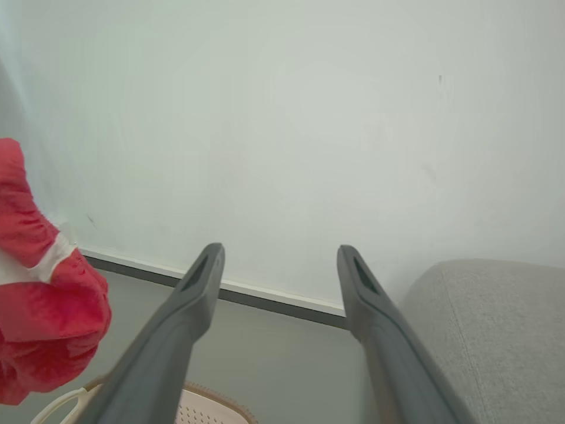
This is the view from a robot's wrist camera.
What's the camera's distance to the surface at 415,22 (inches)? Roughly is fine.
19 inches.

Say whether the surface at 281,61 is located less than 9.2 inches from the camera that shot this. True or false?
False.

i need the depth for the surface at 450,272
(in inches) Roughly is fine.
17 inches.

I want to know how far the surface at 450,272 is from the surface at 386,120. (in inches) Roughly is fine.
12 inches.

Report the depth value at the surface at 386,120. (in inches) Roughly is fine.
21 inches.

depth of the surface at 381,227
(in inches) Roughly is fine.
24 inches.

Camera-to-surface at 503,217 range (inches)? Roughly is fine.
21 inches.

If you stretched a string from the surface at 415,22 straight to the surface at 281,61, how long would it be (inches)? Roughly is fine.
9 inches.

